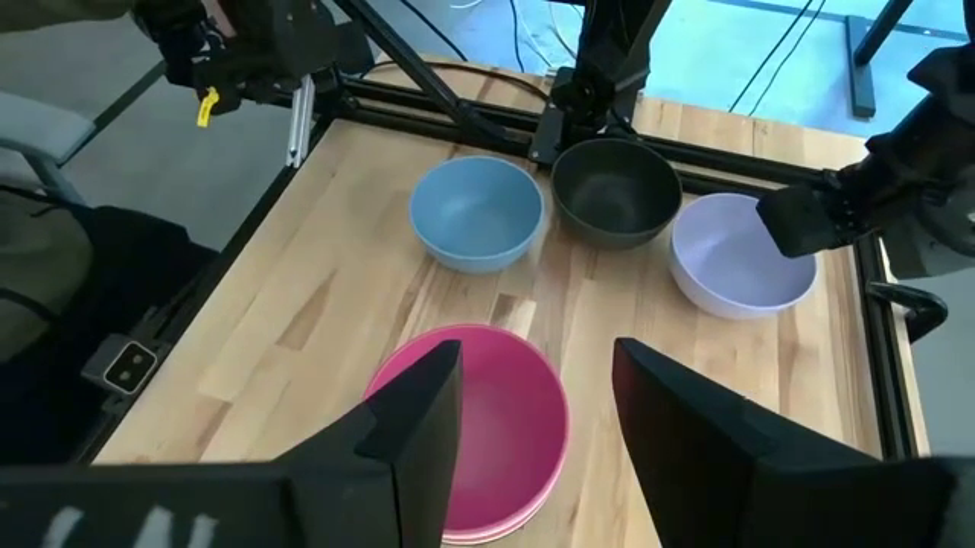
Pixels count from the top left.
<question>Does the blue bowl at (476, 200) have a width above 30cm?
(A) Yes (B) No</question>
<answer>B</answer>
<question>Look at the magenta bowl at (512, 401). Is the blue bowl at (476, 200) closer to the camera than that, or farther?
(A) farther (B) closer</question>
<answer>A</answer>
<question>Image-space vertical direction needed to move the magenta bowl at (512, 401) onto the blue bowl at (476, 200): up or down?
(A) up (B) down</question>
<answer>A</answer>
